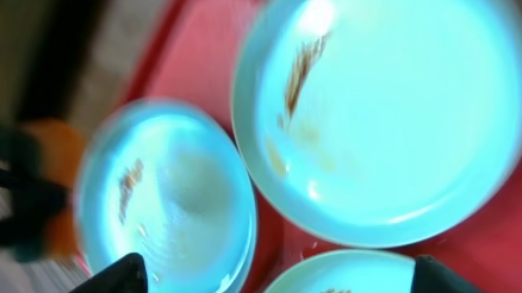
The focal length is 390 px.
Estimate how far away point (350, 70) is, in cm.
25.6
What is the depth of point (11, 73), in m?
0.42
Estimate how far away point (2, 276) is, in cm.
41.5
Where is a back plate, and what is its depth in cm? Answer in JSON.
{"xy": [385, 85], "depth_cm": 24.8}
